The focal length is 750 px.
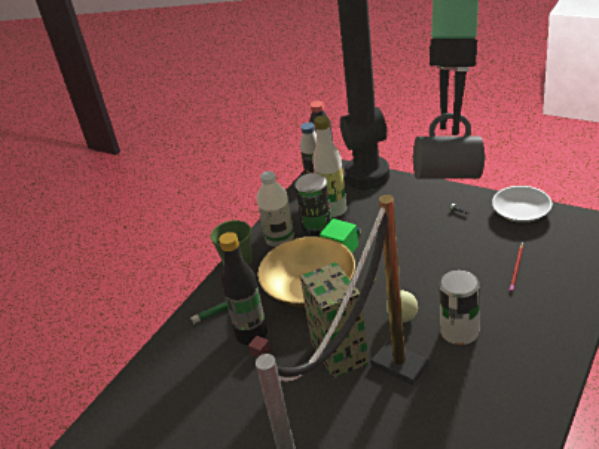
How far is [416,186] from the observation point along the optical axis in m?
1.69

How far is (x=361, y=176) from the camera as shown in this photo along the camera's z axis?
66.47 inches

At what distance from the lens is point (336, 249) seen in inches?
58.93

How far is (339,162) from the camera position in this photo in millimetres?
1573

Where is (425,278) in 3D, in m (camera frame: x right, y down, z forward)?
(0.244, 0.105, 1.451)

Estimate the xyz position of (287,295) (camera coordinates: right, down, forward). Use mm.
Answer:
(-23, 137, 1459)

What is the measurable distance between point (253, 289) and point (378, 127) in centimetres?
51.8

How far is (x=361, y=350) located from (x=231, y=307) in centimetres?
24.1

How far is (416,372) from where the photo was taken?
1.26 metres

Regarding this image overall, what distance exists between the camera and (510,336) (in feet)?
4.30

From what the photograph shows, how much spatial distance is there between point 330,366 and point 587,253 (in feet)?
1.84

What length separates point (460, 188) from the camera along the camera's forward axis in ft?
5.46

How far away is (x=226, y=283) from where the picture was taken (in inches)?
50.93

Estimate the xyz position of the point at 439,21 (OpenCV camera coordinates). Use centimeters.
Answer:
(21.2, -30.7, 112.7)

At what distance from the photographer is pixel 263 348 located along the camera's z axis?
4.383 feet

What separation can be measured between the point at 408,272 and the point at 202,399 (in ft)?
1.53
